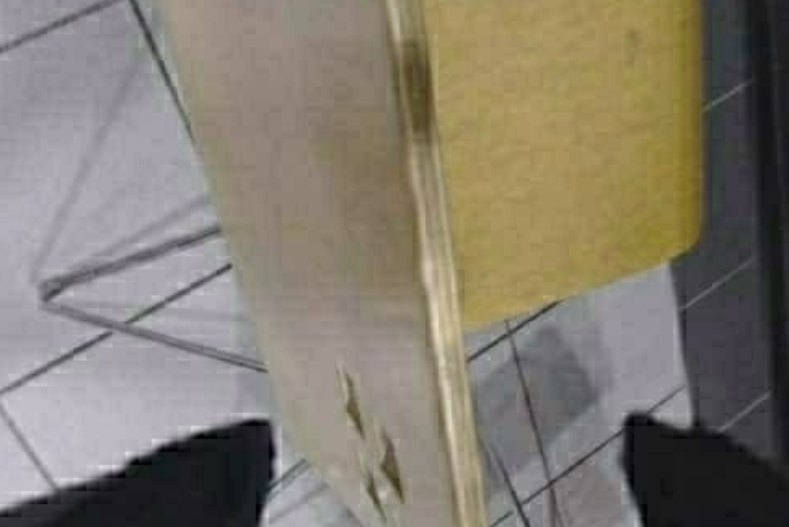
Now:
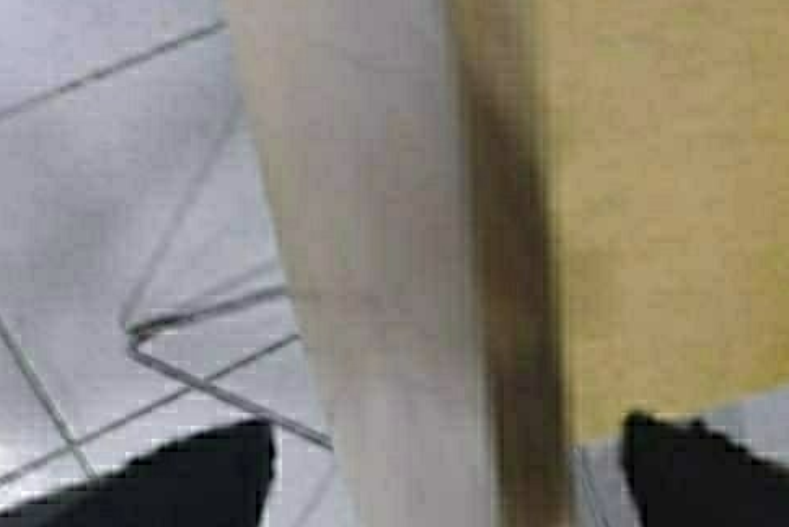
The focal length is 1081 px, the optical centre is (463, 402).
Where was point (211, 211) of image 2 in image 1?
[110, 171]
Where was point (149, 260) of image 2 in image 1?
[56, 218]
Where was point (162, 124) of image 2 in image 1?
[60, 93]
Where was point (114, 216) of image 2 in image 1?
[22, 179]
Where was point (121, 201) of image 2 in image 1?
[27, 165]
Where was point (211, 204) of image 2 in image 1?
[109, 165]
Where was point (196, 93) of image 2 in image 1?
[90, 63]
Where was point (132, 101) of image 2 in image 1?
[32, 72]
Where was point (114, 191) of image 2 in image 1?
[20, 156]
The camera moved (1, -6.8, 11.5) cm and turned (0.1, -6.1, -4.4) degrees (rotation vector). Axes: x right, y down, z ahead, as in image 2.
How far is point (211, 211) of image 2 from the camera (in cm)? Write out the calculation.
Match in image 1: (110, 171)
Lens distortion: small
Corrected for the turn = (110, 171) rotated by (-0.1, 6.1, 4.4) degrees = (251, 158)
Disparity in y = 158 - 211 = -53 px
Pixels from centre = 158 - 402 = -244 px
Depth = (focal length * move down - pixels from centre * move ahead) / disparity = (1081 * (-6.8) - (-244) * 11.5) / (-53) = (-7350.8 - (-2806)) / (-53) = -4544.8 / (-53) = 85.8 cm
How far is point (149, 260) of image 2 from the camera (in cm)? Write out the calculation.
Match in image 1: (56, 218)
Lens distortion: small
Corrected for the turn = (56, 218) rotated by (-0.1, 6.1, 4.4) degrees = (197, 201)
Disparity in y = 201 - 260 = -59 px
Pixels from centre = 201 - 402 = -201 px
Depth = (focal length * move down - pixels from centre * move ahead) / disparity = (1081 * (-6.8) - (-201) * 11.5) / (-59) = (-7350.8 - (-2311.5)) / (-59) = -5039.3 / (-59) = 85.4 cm
